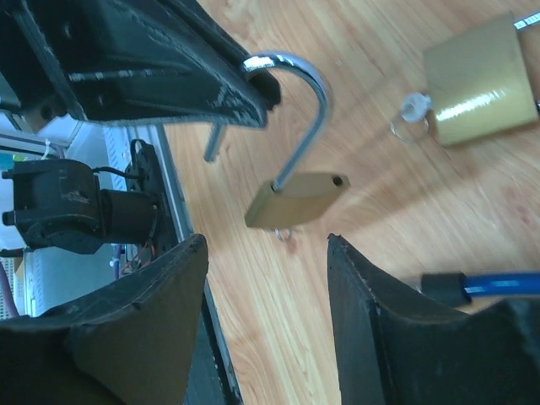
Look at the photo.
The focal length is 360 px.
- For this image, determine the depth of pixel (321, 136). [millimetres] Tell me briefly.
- The distance from the camera to pixel (321, 136) is 295 mm.
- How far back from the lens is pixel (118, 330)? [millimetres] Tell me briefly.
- Looking through the camera, pixel (118, 330) is about 67 mm away.
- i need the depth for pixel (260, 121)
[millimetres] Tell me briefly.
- The distance from the camera to pixel (260, 121) is 149 mm.
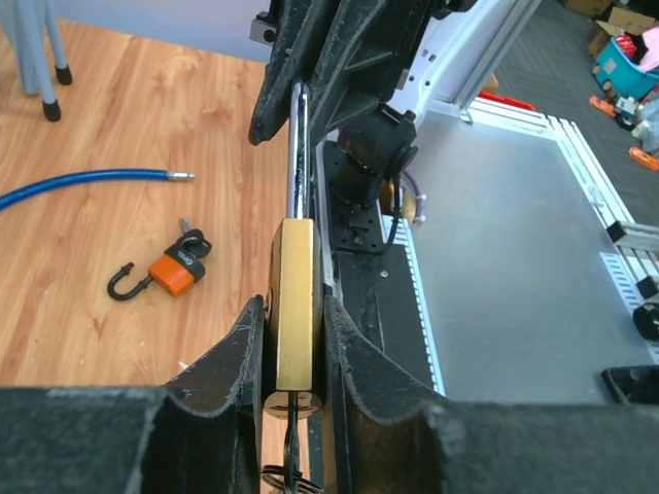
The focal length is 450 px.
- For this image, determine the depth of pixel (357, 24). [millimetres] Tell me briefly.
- The distance from the camera to pixel (357, 24) is 158 mm.
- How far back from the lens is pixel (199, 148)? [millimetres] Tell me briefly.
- Looking through the camera, pixel (199, 148) is about 588 mm away.
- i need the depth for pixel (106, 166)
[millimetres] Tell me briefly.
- The distance from the camera to pixel (106, 166) is 523 mm.
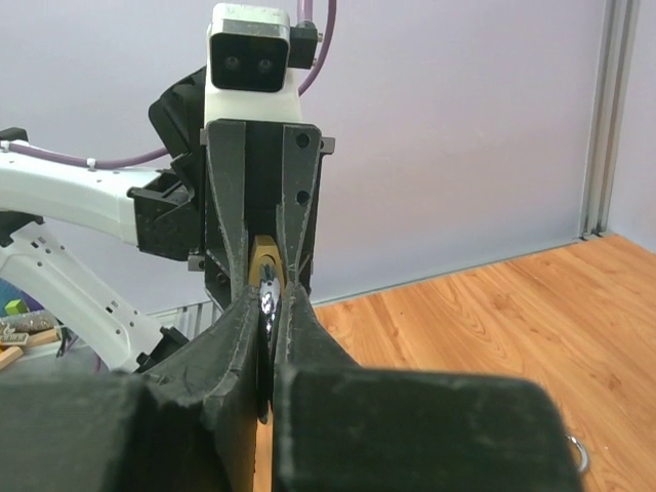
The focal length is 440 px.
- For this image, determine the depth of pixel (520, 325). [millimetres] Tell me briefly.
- The distance from the camera to pixel (520, 325) is 660 mm.
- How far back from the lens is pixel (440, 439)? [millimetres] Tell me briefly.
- Looking through the camera, pixel (440, 439) is about 32 mm away.
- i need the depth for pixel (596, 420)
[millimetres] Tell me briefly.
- The distance from the camera to pixel (596, 420) is 511 mm.
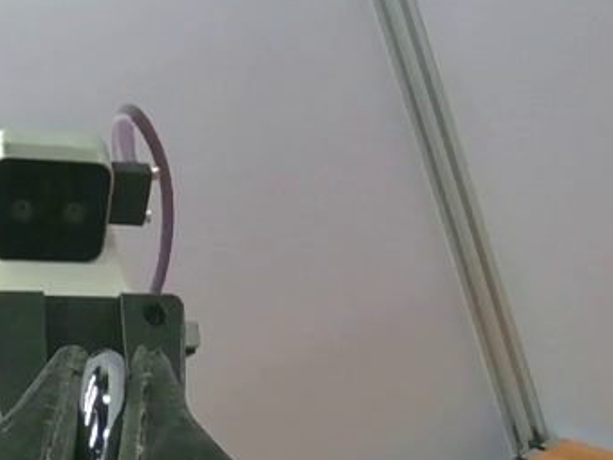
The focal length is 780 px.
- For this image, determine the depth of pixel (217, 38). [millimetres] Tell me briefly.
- The distance from the camera to pixel (217, 38) is 811 mm.
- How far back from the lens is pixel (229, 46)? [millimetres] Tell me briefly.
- Looking through the camera, pixel (229, 46) is about 818 mm away.
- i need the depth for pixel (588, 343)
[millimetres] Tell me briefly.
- The distance from the camera to pixel (588, 343) is 852 mm.
